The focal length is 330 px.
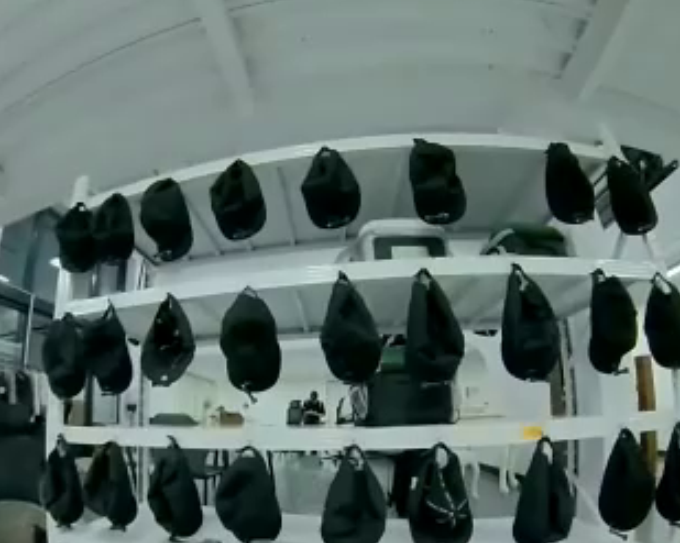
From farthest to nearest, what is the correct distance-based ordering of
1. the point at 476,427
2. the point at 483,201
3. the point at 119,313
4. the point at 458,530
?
the point at 483,201
the point at 119,313
the point at 476,427
the point at 458,530

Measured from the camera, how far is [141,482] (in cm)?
109.1

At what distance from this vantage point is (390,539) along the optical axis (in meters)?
0.886

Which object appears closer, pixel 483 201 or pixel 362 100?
pixel 483 201

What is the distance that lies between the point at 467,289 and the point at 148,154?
6.757ft

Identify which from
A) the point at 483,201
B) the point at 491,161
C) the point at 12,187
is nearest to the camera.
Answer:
the point at 491,161

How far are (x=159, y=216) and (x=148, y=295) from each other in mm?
232

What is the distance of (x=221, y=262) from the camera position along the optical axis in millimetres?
1545

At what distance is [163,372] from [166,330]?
0.119 metres

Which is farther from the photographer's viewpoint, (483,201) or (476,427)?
(483,201)

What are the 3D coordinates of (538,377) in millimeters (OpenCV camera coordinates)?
(492, 222, 776)

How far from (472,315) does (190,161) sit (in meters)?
1.900

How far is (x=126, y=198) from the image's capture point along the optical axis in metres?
1.007

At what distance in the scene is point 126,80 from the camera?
5.207ft

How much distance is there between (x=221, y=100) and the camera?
186.1 cm

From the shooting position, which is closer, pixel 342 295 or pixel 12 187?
pixel 342 295

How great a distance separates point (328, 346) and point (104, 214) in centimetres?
81.0

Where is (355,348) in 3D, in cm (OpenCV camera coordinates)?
(3.8, 16.7, 74.2)

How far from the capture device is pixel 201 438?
2.274ft

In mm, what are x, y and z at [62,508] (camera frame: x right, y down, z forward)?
(-735, 618, 528)

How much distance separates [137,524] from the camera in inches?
29.55

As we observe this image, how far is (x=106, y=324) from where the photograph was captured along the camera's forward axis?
0.745 meters

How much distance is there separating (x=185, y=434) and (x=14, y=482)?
1.346m
